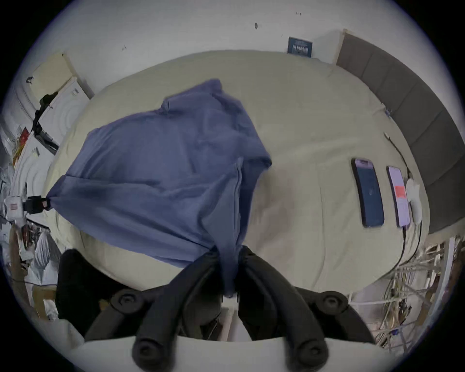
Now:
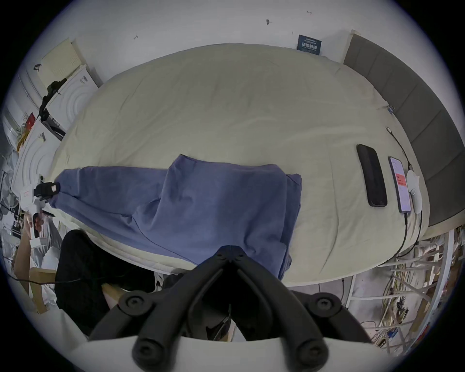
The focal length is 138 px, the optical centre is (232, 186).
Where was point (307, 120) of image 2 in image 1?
[295, 134]
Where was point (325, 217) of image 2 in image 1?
[311, 247]
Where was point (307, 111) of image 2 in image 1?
[296, 123]
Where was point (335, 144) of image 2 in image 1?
[327, 160]
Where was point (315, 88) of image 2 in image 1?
[305, 94]
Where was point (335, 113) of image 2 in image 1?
[328, 122]
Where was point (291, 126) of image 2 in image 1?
[276, 143]
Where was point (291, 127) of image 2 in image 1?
[277, 144]
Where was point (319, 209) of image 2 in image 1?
[304, 239]
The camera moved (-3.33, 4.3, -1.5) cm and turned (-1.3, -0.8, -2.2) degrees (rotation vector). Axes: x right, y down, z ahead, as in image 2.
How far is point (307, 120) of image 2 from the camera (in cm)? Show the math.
Match in image 1: (295, 134)
Lens distortion: too large to triangulate
Depth ≈ 25.6 cm
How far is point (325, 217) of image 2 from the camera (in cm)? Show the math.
Match in image 1: (311, 247)
Lens distortion: too large to triangulate
Depth ≈ 19.0 cm
